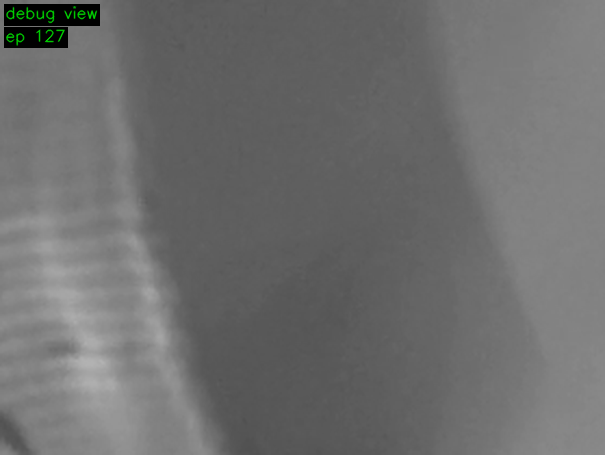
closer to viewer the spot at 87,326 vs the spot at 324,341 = spot at 87,326
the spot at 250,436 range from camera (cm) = 8.6
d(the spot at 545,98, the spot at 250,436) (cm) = 4.4
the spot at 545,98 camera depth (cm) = 8.1
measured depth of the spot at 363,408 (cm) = 8.8
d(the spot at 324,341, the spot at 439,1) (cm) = 3.4
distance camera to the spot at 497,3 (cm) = 7.3
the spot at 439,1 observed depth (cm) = 7.1
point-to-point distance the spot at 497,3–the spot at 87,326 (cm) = 4.2
